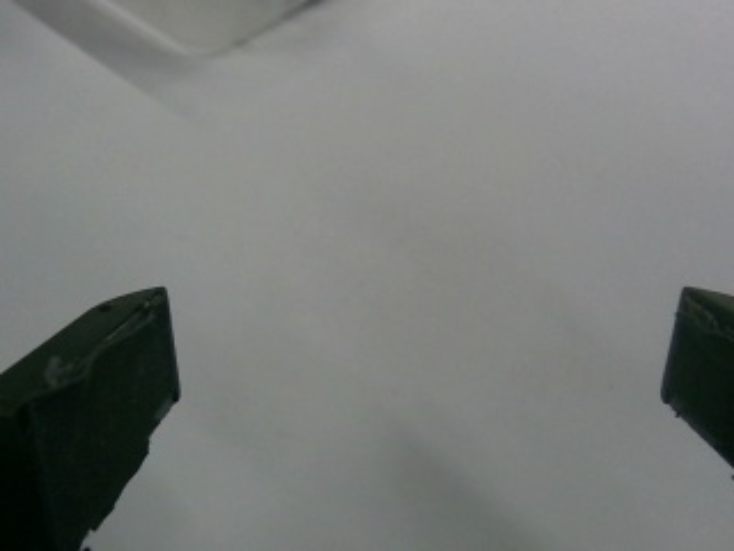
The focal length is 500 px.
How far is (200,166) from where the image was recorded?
22.9 centimetres

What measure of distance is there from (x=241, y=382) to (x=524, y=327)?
0.105 meters

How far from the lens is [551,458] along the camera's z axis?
6.36 inches

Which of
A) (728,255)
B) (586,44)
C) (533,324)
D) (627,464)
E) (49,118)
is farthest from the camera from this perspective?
(586,44)

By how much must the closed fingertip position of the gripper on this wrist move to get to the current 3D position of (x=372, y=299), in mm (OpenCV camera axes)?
(-8, 3, 80)

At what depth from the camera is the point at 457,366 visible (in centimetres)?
17.8

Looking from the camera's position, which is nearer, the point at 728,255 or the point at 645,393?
the point at 645,393

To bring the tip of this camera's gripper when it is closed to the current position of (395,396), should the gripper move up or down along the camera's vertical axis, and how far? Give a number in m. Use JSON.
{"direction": "down", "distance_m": 0.035}

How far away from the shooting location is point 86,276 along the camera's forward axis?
19.4 centimetres

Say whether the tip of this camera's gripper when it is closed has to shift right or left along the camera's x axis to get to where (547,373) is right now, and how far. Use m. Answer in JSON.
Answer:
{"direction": "right", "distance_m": 0.054}

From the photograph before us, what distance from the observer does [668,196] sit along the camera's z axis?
8.97 inches

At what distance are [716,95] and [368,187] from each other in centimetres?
21.0

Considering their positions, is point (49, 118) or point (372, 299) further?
point (49, 118)

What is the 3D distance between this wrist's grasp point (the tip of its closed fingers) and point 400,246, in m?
0.096

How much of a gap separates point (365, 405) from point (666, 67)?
268mm

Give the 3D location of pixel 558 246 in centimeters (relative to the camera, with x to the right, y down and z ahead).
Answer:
(8.1, -1.2, 20.9)

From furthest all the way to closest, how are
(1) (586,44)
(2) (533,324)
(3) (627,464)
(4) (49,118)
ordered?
(1) (586,44)
(4) (49,118)
(2) (533,324)
(3) (627,464)

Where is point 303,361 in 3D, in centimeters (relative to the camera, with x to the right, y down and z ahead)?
(-2.2, 3.0, 17.7)

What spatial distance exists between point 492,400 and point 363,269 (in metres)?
0.070

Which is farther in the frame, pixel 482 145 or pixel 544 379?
pixel 482 145

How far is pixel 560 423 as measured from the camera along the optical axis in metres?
0.168

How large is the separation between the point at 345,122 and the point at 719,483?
0.691 feet

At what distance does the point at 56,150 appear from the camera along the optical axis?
23.2 centimetres

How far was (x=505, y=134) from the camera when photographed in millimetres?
247

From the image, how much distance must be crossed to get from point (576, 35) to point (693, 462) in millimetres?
252

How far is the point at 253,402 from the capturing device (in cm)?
16.9

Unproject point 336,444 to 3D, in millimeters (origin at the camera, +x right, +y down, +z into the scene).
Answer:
(-10, 55, 162)
